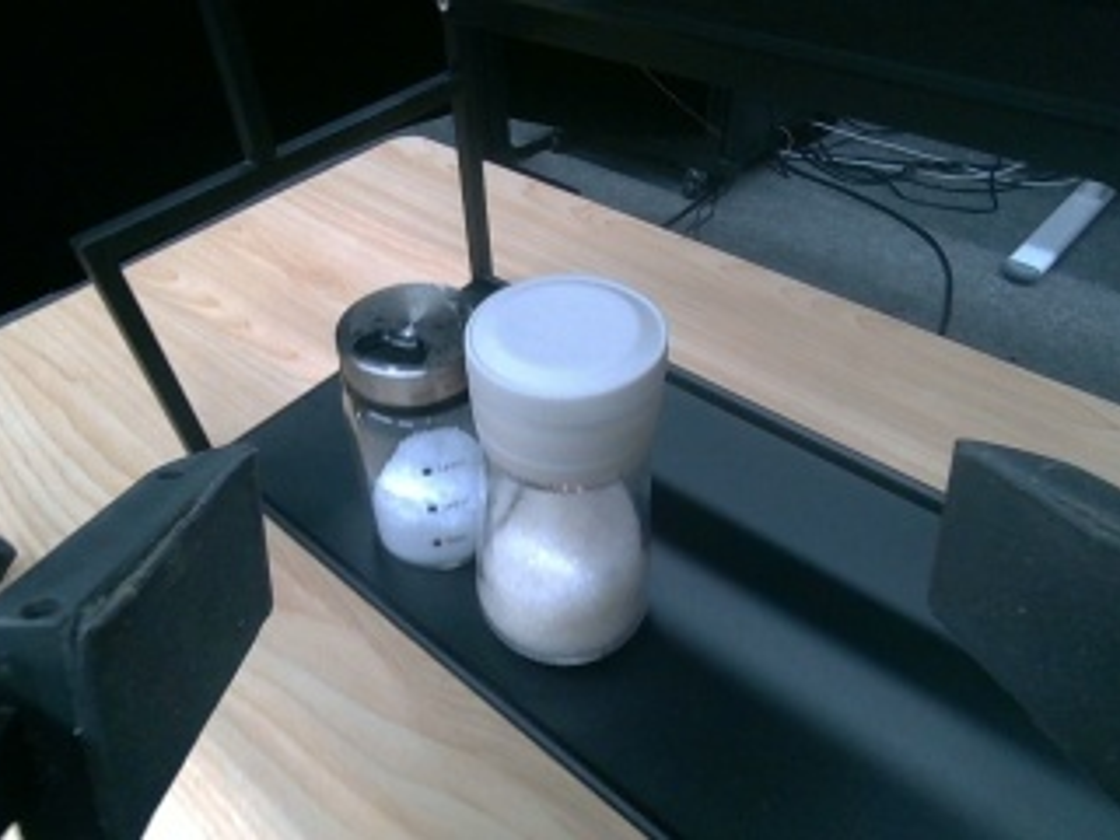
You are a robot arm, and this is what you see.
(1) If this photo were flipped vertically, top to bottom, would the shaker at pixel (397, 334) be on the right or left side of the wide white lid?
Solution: left
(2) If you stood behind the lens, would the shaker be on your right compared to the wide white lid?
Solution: no
